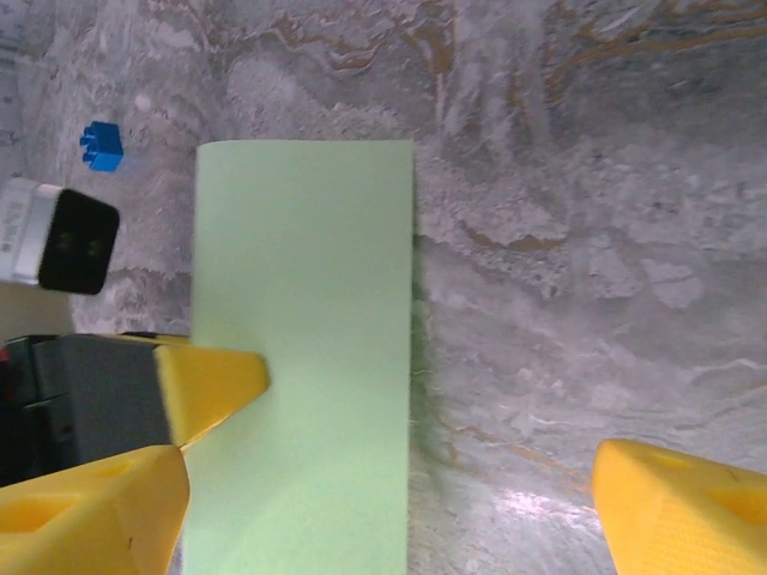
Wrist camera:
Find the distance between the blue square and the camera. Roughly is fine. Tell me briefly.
Depth: 400 millimetres.
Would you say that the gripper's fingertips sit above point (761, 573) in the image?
Yes.
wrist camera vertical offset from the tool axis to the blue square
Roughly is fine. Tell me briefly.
14 millimetres up in the wrist view.
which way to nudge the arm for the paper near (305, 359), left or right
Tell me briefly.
Hmm, left.
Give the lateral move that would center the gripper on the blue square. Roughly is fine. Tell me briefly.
About 244 millimetres left.
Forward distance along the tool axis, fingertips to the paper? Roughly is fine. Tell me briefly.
Estimated 79 millimetres.
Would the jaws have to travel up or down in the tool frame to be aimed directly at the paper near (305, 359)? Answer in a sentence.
It's down in the gripper's frame.
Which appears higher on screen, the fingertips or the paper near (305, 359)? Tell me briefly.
In the 2D image, the paper near (305, 359) appears higher than the fingertips.
